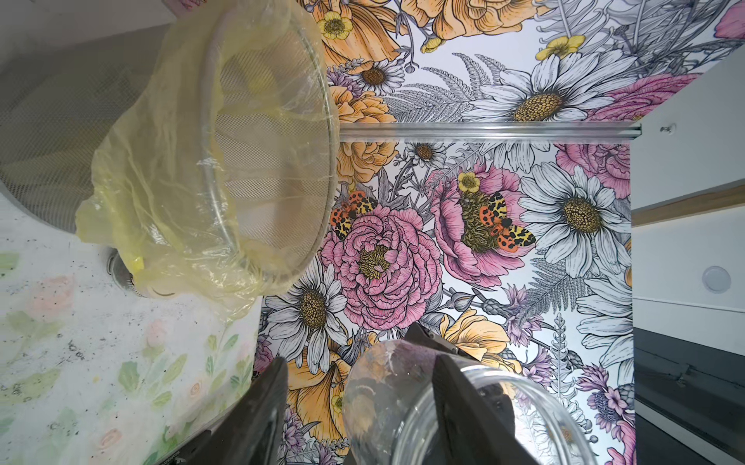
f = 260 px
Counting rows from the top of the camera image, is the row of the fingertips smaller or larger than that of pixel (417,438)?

smaller

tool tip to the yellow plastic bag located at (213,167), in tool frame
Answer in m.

left by 0.096 metres / up by 0.044 metres / forward by 0.101 metres

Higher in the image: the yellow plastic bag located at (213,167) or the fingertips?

the yellow plastic bag located at (213,167)

